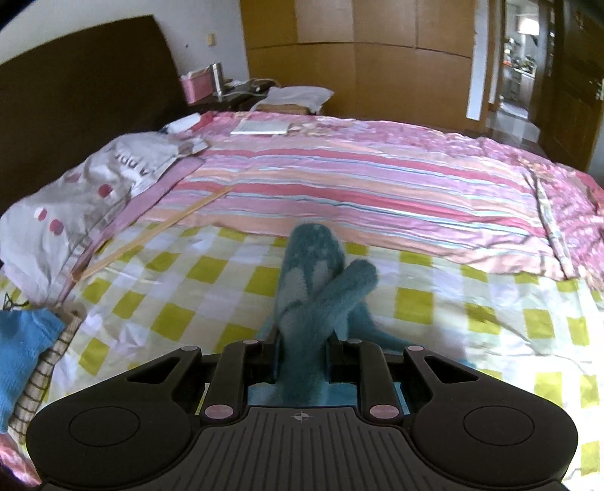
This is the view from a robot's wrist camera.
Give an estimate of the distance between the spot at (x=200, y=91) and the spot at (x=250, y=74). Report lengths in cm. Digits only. 87.9
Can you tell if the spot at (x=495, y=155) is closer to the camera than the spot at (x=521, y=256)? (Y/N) N.
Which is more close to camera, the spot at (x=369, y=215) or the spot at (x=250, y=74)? spot at (x=369, y=215)
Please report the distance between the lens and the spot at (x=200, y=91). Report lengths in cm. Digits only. 117.6
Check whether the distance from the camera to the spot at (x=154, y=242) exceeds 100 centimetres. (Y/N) N.
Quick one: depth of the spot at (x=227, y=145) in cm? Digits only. 85.2
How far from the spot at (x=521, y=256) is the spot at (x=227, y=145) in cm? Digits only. 87.6
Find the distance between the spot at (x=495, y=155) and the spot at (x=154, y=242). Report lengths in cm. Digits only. 101.7
